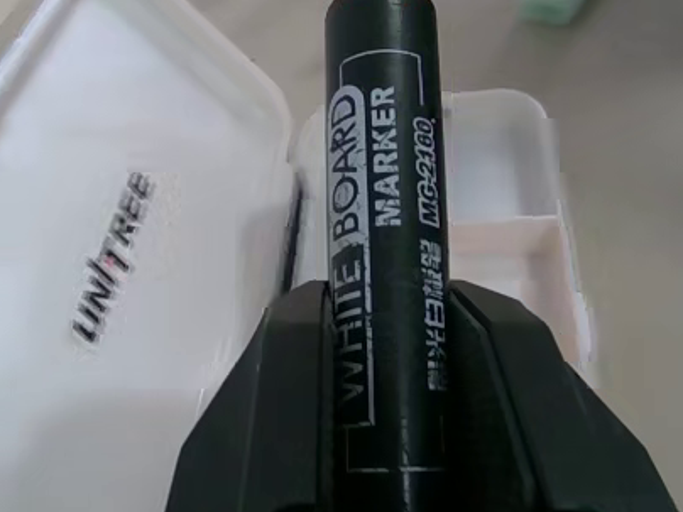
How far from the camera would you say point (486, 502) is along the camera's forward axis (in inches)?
2.77

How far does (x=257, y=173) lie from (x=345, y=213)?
0.116m

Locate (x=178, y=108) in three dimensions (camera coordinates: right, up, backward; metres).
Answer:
(-0.045, 0.041, -0.183)

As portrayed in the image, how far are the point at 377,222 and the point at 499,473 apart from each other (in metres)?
0.038

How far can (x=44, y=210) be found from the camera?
0.468ft

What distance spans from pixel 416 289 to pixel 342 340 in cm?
1.2

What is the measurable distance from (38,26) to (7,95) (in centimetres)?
1.9

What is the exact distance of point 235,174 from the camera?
0.196 m

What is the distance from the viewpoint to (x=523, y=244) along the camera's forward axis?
0.197 m

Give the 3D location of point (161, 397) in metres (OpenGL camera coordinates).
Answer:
(-0.041, -0.032, -0.151)

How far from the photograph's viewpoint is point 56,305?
138mm

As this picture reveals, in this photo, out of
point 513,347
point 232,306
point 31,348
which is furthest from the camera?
point 232,306

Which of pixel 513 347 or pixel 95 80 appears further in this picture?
pixel 95 80

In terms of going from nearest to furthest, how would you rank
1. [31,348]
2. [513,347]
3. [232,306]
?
[513,347], [31,348], [232,306]

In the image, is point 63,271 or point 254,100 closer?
point 63,271

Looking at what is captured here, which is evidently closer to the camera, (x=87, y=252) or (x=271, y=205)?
(x=87, y=252)

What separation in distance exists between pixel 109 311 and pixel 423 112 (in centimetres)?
8.6

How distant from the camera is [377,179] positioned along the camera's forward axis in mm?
93

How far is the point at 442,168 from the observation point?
0.100m

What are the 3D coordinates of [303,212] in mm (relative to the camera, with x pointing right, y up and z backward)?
(-12, 14, -218)

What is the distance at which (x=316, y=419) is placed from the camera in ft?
0.215

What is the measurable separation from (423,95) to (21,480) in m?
0.099

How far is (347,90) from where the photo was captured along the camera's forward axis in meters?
0.099
